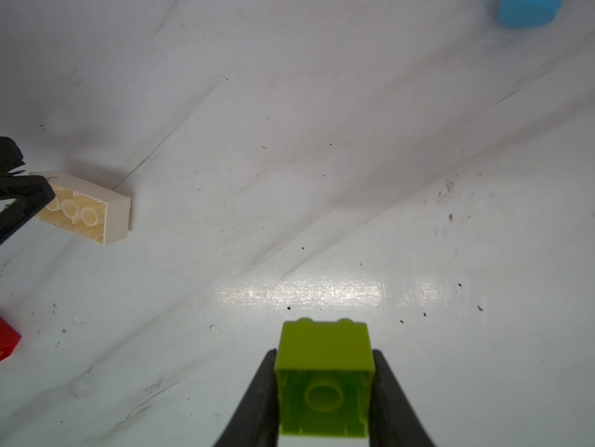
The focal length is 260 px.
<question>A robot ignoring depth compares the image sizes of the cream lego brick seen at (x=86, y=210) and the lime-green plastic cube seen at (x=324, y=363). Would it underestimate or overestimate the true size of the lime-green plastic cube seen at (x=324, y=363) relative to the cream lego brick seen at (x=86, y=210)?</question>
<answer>overestimate</answer>
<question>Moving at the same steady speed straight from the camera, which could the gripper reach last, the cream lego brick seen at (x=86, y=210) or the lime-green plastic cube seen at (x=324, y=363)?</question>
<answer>the cream lego brick</answer>
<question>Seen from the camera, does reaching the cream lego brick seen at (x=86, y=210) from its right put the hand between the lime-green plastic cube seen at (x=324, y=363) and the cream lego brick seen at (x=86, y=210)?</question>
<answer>yes</answer>
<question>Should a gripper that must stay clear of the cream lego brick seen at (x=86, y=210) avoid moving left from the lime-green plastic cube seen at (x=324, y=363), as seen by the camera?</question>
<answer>yes</answer>
